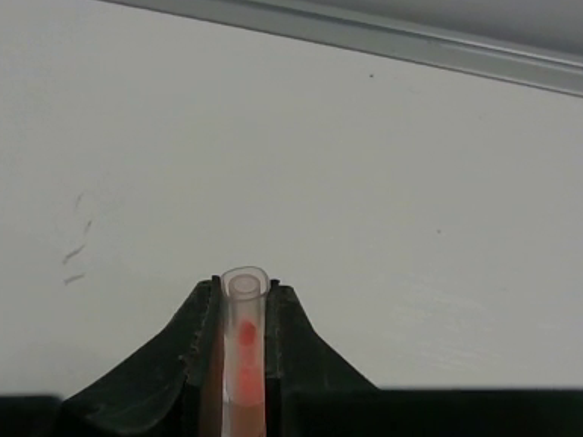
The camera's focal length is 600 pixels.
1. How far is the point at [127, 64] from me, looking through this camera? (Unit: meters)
about 0.452m
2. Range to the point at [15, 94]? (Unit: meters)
about 0.436m
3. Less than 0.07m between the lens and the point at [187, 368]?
nope
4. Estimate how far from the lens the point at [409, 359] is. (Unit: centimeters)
about 35.2cm
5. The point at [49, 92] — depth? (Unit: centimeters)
about 43.8cm
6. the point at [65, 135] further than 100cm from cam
nope
